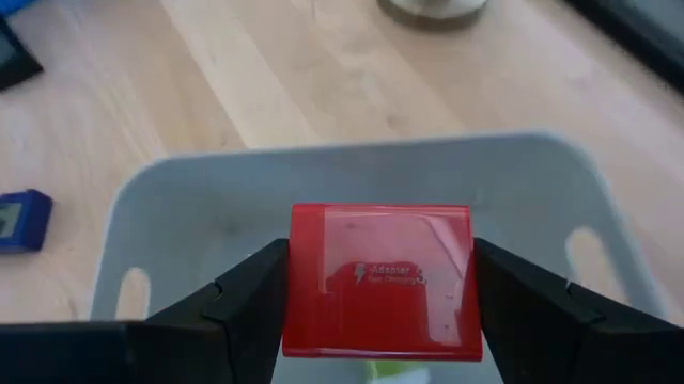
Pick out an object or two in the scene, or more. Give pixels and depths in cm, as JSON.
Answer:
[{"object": "red block", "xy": [381, 278], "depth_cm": 9.6}]

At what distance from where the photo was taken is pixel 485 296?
3.56 inches

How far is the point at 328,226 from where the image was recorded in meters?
0.10

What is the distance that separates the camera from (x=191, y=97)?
0.26 meters

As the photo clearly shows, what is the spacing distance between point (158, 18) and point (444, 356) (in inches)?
13.13

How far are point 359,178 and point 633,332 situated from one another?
0.405ft

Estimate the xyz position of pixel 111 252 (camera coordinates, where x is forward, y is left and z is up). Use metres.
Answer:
(0.127, 0.086, -0.022)

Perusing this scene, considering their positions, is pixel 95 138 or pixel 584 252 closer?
pixel 584 252

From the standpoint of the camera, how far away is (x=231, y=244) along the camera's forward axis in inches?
8.11

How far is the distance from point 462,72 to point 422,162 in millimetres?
152

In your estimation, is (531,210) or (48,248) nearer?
(531,210)

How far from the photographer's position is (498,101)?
0.26 meters

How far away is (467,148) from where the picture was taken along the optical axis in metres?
0.15

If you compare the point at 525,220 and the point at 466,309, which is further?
the point at 525,220

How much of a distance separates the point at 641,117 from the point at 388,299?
28.1 cm

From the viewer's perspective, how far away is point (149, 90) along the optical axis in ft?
0.85

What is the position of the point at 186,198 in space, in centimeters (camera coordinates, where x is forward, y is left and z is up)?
(15.8, 7.2, -0.3)

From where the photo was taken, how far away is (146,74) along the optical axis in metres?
0.27
